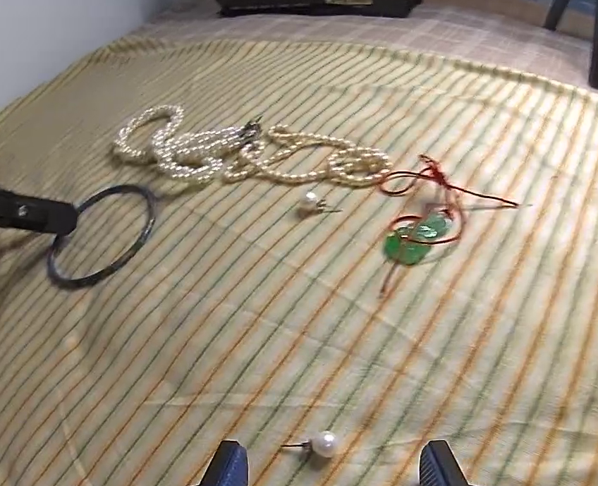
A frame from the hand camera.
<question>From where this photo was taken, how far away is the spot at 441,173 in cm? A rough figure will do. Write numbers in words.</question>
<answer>nineteen centimetres</answer>
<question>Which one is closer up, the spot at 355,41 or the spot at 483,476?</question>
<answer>the spot at 483,476</answer>
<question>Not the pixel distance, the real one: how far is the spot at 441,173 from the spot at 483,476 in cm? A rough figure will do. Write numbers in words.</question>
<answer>thirteen centimetres</answer>
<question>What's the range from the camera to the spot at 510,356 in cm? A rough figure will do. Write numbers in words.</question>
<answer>thirteen centimetres</answer>
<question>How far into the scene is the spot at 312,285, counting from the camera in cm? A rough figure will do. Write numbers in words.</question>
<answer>seventeen centimetres</answer>
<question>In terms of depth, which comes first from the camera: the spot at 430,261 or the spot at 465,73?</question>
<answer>the spot at 430,261</answer>
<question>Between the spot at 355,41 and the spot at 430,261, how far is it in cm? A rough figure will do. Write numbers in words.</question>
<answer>twenty-five centimetres</answer>
